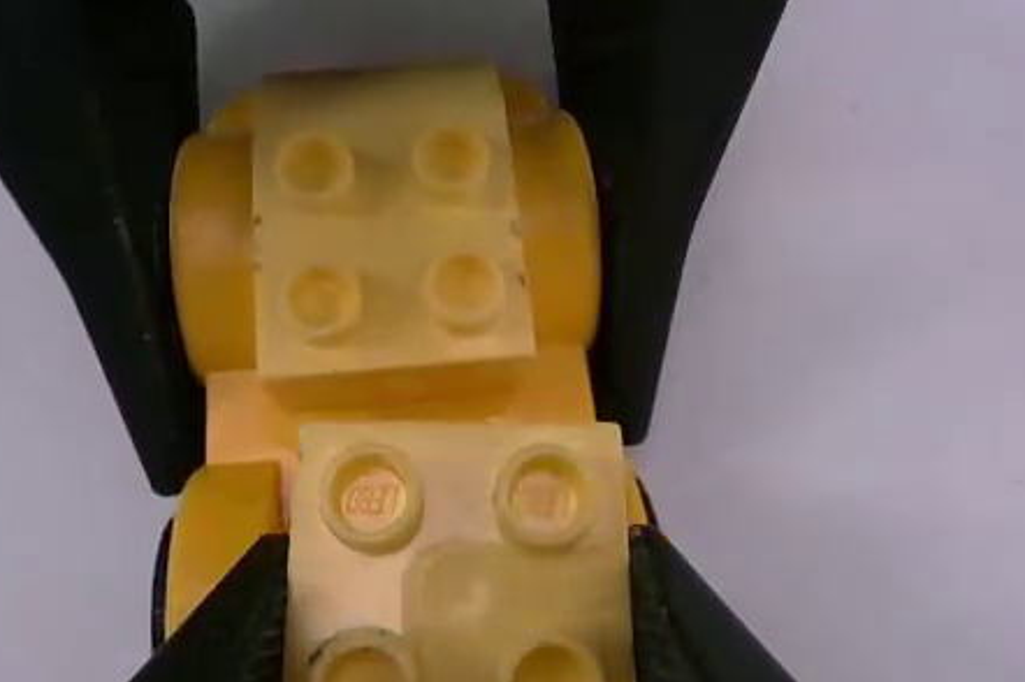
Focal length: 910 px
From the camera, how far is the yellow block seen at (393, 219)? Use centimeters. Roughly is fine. Roughly 11 centimeters from the viewpoint.
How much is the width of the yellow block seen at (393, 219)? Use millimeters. Probably around 31 millimeters.
